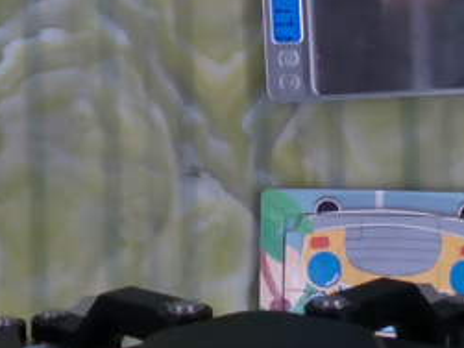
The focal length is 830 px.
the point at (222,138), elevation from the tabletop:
0.0 cm.
